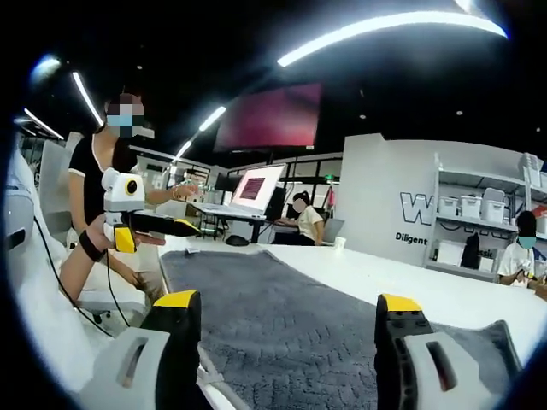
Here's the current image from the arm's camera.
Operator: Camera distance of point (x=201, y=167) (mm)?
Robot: It's 5080 millimeters away.
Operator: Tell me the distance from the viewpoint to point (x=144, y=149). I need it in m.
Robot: Roughly 4.098 meters.
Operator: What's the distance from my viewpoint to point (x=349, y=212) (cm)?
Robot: 291.3 centimeters from the camera.
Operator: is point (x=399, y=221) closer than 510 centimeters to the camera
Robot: yes
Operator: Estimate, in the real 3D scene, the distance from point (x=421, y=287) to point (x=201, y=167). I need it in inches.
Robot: It comes to 228.2 inches.
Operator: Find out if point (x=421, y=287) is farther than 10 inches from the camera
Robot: yes
